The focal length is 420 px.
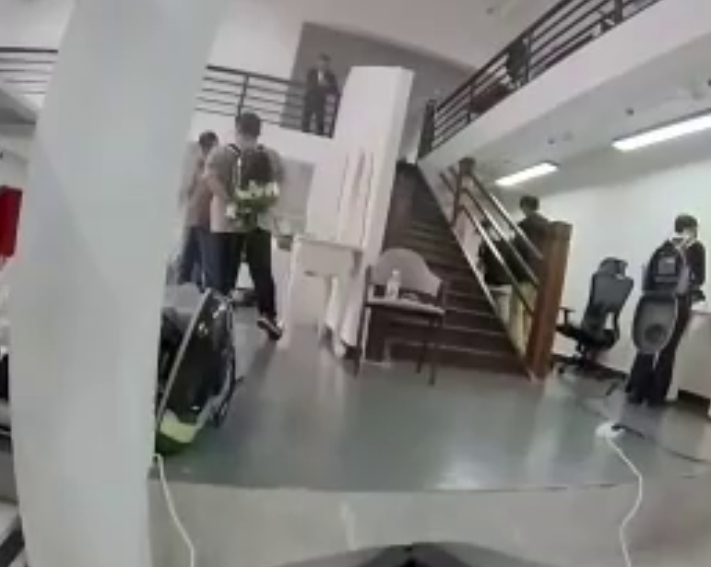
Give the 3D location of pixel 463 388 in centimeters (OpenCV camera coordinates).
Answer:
(55.7, 53.8, 205.5)

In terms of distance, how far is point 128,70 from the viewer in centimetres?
62.1

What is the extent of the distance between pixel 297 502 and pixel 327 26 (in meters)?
6.021

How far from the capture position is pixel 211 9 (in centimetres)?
76.2

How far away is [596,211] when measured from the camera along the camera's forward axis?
381.9 cm

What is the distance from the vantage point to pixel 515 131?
3.648 meters

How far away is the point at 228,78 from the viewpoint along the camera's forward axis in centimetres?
509.0

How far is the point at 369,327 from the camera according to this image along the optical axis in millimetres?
2418

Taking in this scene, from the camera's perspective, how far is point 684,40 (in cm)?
189.4

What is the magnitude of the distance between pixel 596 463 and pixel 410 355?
1.514 metres

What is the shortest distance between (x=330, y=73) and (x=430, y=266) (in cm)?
330.0

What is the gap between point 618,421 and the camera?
1723mm

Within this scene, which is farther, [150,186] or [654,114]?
[654,114]

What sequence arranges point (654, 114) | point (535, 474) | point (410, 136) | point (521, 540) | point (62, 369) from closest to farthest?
1. point (62, 369)
2. point (521, 540)
3. point (535, 474)
4. point (654, 114)
5. point (410, 136)

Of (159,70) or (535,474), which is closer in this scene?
(159,70)

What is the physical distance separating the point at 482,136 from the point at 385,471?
3.898 m

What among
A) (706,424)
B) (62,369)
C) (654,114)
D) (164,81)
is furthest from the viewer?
(654,114)

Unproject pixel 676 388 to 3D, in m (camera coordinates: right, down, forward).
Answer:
(2.393, 0.724, 2.542)

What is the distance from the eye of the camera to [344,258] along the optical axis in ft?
8.160

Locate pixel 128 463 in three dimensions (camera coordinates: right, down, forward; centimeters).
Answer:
(-43.2, 32.5, 68.9)

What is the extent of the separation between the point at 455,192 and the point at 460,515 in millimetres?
3911

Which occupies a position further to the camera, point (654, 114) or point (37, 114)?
point (654, 114)

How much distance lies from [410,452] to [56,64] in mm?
1188
